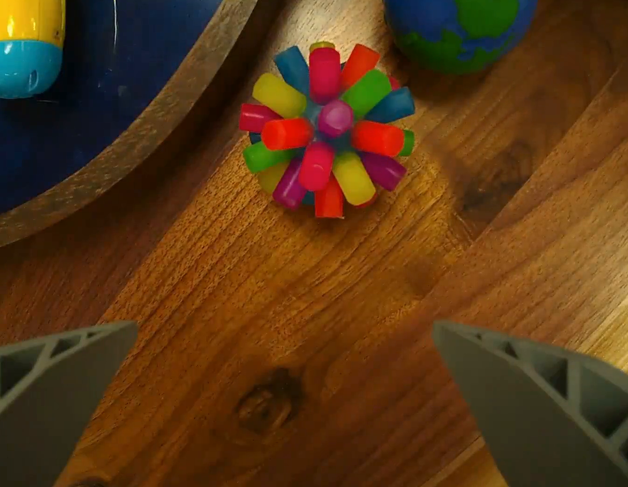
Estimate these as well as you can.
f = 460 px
1. What's the depth to the spot at (178, 457) in inches? Digits only.
10.3
2. Please report the distance between the lens and the spot at (550, 473). [inches] Digits only.
2.9
3. Less than 4 inches from the camera: is that where the spot at (403, 261) is?
no
4. What distance is the spot at (460, 440) from the camera at in inches? Digits only.
10.0
5. Is the spot at (375, 196) in excess of 4 inches from the lens?
yes
6. Not the pixel distance, the real one: how far is the spot at (375, 196) from the spot at (550, 473) in inches? Digits only.
6.5
7. Depth estimate for the spot at (552, 161), please. [inches] Digits only.
8.9
8. the camera and the spot at (390, 318) less than 15 inches apart?
yes
